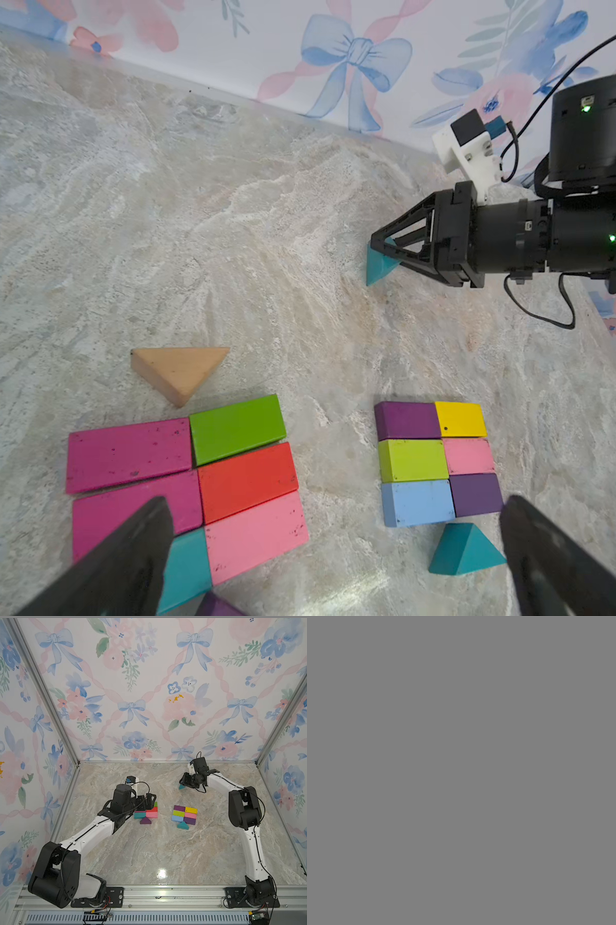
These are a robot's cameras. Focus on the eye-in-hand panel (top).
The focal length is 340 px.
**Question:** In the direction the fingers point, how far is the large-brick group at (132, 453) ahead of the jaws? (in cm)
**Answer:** 7.8

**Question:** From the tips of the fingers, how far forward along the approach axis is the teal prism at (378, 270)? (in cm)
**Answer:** 27.6

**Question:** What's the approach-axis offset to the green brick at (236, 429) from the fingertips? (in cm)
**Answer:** 10.7

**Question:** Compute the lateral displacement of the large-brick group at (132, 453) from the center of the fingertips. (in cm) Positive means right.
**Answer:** -11.6

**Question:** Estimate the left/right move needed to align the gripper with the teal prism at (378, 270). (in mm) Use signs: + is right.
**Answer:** +41

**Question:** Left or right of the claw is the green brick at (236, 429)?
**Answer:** left

